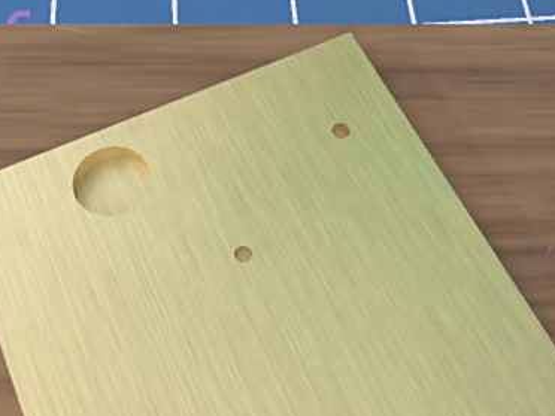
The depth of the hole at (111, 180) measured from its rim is 0.009 m.
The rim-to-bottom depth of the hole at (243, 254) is 0.005 m.
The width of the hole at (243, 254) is 0.007 m.
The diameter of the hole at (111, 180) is 0.030 m.
